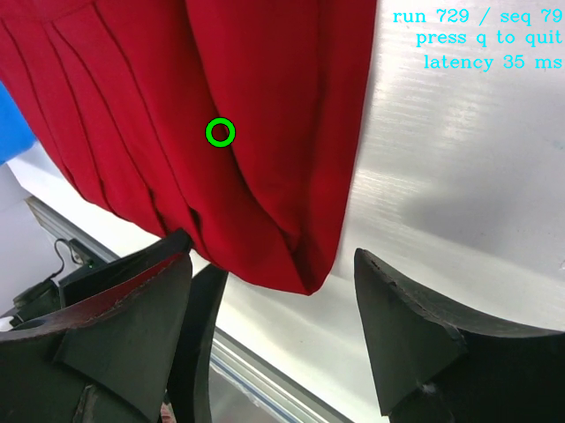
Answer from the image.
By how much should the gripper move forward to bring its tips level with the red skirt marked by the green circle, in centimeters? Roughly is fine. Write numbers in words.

five centimetres

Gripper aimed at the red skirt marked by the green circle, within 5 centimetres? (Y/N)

Y

